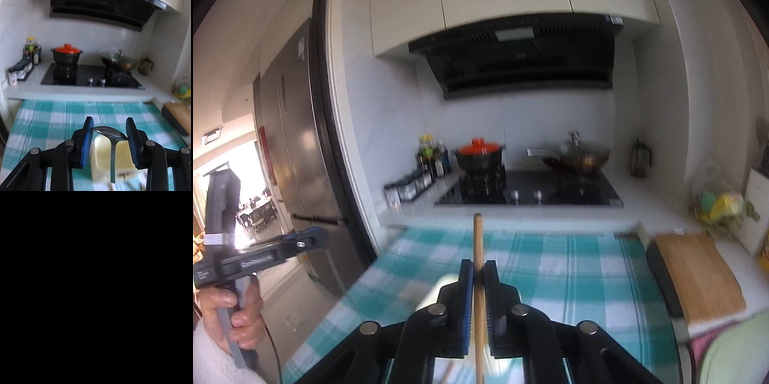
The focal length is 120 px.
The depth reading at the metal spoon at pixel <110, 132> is 10.5 centimeters.
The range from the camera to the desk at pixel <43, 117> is 55.2 centimeters.
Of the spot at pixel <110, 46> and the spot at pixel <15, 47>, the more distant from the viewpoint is the spot at pixel <110, 46>.
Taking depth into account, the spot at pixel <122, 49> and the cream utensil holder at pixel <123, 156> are 106.9 centimeters apart.
